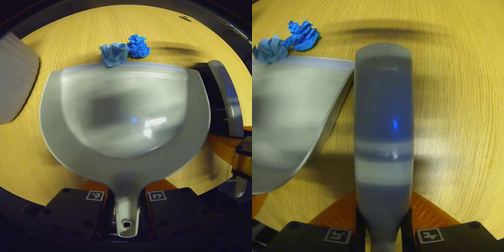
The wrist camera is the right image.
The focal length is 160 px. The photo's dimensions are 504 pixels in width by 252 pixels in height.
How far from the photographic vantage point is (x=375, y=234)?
8.2 centimetres

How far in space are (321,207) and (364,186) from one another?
0.104 meters

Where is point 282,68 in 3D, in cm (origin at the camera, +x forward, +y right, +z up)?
(13.8, -11.1, 7.7)

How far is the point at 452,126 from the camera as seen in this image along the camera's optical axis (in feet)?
0.417

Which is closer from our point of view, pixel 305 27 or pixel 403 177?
pixel 403 177

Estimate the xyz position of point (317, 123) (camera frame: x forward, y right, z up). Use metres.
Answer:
(0.132, -0.056, 0.003)

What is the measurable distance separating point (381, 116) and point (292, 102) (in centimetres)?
10.4

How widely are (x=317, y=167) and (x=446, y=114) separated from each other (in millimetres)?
139

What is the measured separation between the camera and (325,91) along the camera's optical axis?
13.3 centimetres

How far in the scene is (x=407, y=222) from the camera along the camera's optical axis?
0.073 metres

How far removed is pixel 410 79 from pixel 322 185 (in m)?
0.139

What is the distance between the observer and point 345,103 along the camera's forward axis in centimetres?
13.7

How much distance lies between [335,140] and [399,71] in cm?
9.3

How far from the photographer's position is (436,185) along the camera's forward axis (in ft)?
0.417

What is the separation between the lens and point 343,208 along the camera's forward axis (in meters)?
0.090

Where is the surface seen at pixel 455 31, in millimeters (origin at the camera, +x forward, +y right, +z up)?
(128, 90, 129)

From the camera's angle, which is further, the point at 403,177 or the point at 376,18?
the point at 376,18

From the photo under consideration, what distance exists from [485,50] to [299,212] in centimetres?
32.1

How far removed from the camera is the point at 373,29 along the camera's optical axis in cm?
13.6

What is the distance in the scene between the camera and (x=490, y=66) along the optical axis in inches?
4.88
